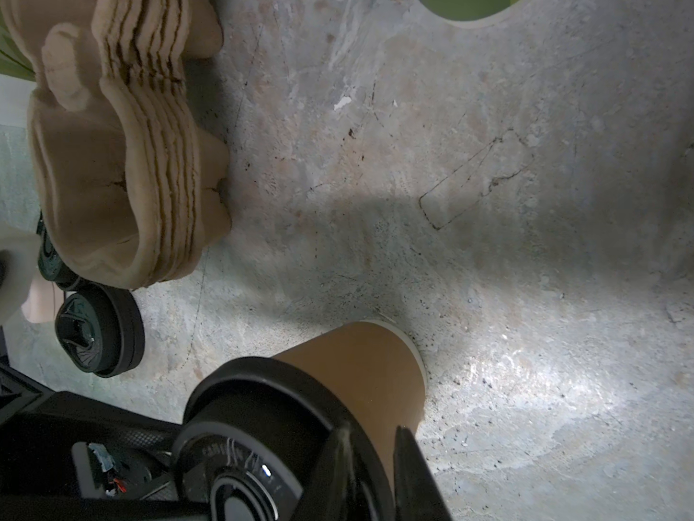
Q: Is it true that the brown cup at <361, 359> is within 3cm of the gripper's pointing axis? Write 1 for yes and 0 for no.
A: 1
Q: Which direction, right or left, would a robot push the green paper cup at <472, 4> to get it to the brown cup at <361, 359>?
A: left
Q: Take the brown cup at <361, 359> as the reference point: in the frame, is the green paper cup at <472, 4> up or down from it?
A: up
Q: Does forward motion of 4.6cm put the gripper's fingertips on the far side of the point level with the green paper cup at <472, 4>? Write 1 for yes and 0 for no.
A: 0
